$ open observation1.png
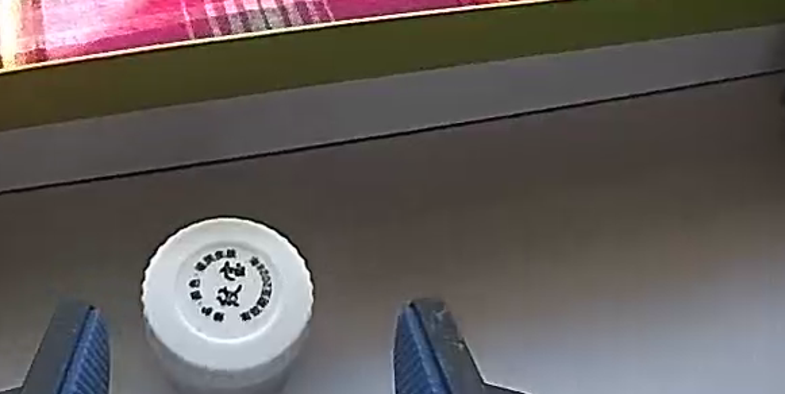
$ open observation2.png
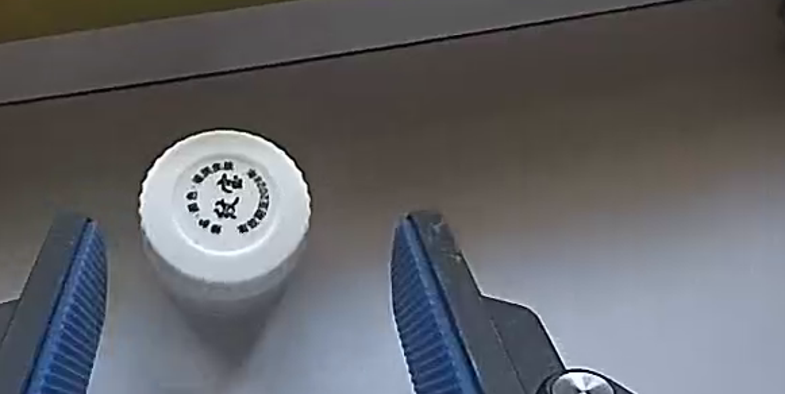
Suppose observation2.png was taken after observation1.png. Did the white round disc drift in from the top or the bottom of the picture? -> the bottom
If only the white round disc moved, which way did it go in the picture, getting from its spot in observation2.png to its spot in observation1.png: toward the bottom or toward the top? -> toward the bottom
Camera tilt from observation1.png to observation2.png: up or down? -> down
